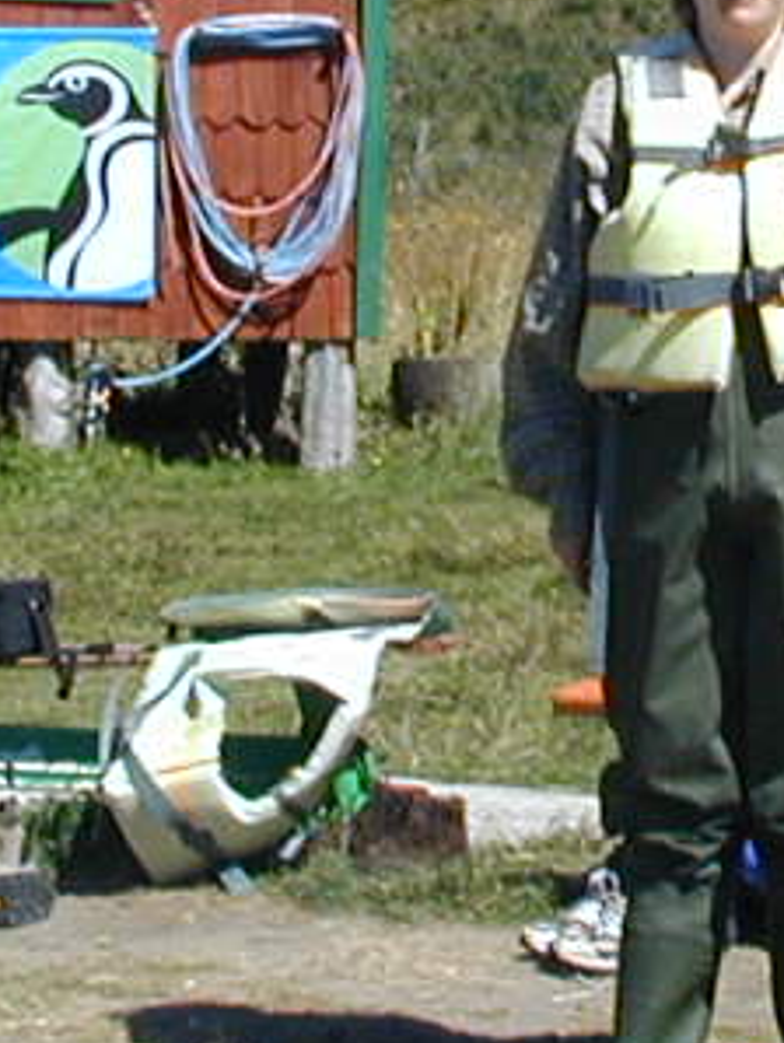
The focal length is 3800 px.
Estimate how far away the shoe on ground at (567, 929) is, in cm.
665.2
